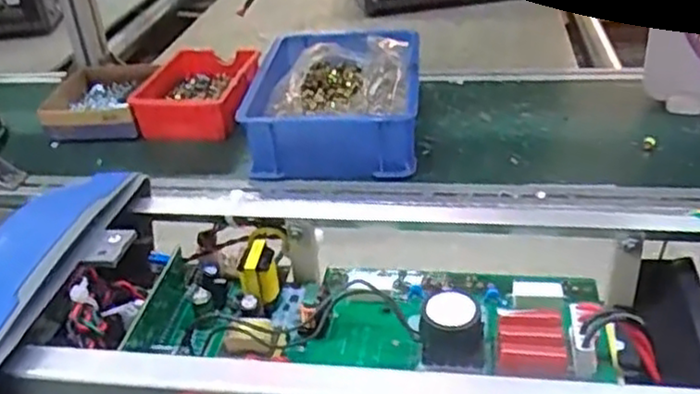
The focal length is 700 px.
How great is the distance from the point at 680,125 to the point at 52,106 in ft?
2.822

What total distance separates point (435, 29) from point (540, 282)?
1.018 m

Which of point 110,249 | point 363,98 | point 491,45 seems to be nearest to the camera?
point 110,249

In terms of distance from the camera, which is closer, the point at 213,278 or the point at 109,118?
the point at 213,278

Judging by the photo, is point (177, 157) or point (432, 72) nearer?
point (177, 157)

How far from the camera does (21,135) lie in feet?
3.489

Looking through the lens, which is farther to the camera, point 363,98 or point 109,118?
point 109,118

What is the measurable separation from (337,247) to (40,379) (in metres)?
0.419

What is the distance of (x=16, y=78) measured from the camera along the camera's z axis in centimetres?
123.8

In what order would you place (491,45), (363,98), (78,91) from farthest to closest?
(491,45) > (78,91) > (363,98)

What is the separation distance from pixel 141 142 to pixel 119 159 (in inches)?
1.58

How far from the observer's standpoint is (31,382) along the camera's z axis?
269mm

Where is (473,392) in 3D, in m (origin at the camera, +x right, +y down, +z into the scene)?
(0.045, 0.071, 0.256)

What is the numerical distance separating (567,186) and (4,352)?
666mm

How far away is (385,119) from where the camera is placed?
0.806 meters

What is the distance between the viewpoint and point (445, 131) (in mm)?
938

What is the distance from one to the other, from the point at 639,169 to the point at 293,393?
2.230 feet

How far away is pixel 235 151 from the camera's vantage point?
956 mm

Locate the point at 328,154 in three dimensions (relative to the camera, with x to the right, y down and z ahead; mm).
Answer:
(-25, -49, 824)

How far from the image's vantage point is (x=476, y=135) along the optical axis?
92.4 centimetres

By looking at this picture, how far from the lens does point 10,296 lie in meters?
0.286

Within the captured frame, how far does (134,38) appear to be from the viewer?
4.725 ft

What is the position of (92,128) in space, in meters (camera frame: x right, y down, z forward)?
(-0.359, -0.096, 0.980)
